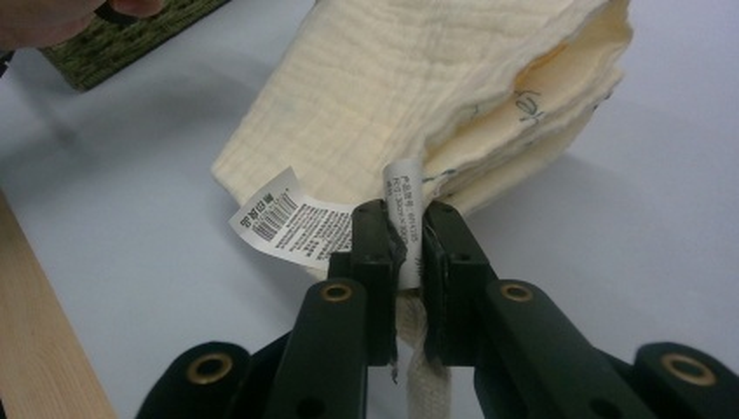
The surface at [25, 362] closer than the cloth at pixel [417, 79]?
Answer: no
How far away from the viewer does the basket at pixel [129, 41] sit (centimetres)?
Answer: roughly 30.5 centimetres
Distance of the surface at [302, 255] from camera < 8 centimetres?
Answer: no
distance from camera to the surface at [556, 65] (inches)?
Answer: roughly 4.5 inches
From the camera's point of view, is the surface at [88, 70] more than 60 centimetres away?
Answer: no
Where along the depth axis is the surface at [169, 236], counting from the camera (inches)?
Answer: roughly 8.3 inches
